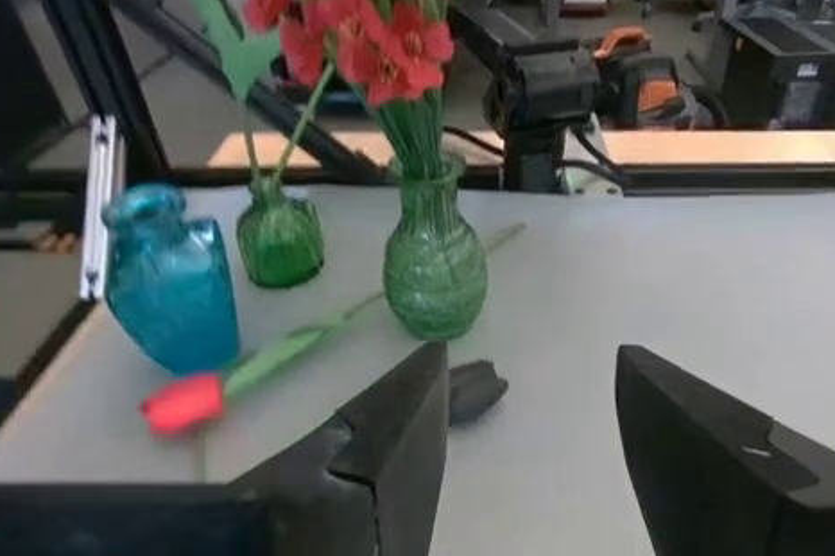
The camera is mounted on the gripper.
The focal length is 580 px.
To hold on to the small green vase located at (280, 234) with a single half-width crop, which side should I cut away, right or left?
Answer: Right
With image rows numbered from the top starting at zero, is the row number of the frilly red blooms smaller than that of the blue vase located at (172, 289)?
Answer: Yes
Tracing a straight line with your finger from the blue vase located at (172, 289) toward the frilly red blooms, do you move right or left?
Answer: Right
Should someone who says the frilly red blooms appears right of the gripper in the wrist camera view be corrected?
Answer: Yes
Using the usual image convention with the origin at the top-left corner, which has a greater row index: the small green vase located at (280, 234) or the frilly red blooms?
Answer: The small green vase
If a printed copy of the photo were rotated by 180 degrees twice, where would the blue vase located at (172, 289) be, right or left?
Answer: Left
